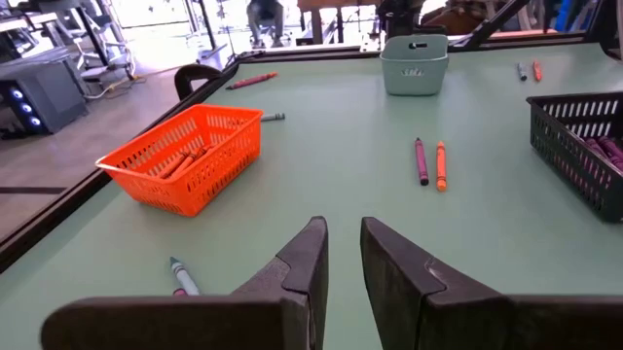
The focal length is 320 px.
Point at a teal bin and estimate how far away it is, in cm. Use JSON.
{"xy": [426, 49], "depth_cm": 62.2}
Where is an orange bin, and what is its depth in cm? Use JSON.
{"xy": [219, 126], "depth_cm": 44.0}
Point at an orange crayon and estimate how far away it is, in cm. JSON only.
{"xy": [442, 184], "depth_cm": 33.0}
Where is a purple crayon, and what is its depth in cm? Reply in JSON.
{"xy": [421, 157], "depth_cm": 37.4}
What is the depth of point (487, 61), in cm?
65.2
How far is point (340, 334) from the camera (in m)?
0.219
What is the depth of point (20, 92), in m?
2.591
